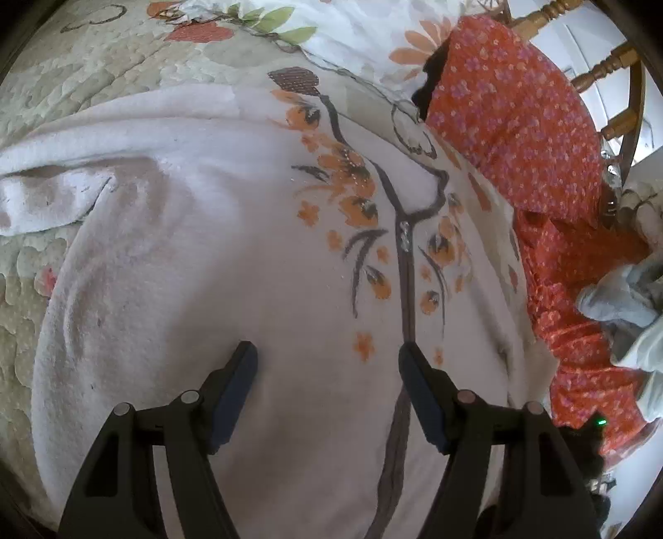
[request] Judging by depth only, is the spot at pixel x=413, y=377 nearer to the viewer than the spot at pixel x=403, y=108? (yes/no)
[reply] Yes.
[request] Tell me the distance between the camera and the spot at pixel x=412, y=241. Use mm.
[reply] About 223 mm.
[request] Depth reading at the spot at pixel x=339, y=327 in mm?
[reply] About 154 mm.
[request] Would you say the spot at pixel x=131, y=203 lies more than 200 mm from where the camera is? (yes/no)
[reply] No.
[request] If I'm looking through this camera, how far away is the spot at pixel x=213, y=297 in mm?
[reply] About 118 mm.
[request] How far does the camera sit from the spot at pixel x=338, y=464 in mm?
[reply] About 122 mm.
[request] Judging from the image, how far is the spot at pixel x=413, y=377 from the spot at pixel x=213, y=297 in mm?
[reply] About 100 mm.
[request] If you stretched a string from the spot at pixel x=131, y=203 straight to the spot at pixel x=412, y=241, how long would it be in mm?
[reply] About 220 mm.
